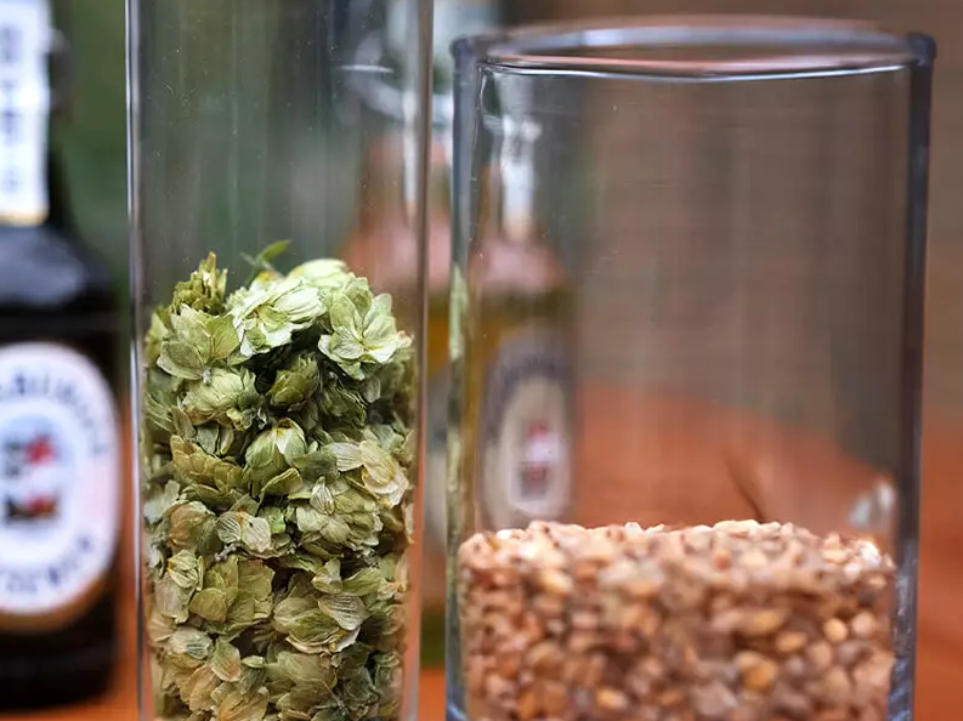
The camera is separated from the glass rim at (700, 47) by 57.7 cm.
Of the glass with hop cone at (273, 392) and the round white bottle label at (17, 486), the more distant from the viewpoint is the round white bottle label.
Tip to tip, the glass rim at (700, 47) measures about 9.4 cm.
